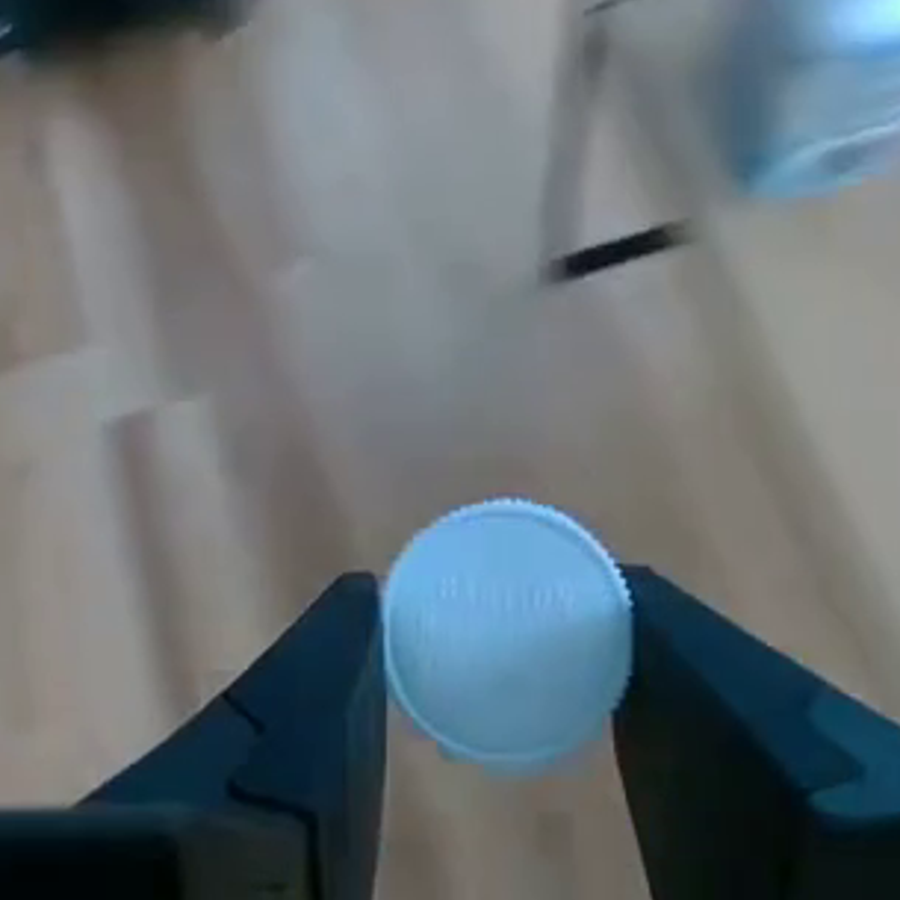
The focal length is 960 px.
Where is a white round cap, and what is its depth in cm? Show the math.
Position in the image: (503, 591)
Endpoints: (506, 500), (506, 771)
Size in the image = 771 − 500 = 271 px
Real size ≈ 2.7 cm
Depth = focal length × real size ÷ size in the image = 960 × 2.7 ÷ 271 = 9.6 cm
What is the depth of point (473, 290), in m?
0.410
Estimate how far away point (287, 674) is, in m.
0.078
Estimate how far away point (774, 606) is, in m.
0.356
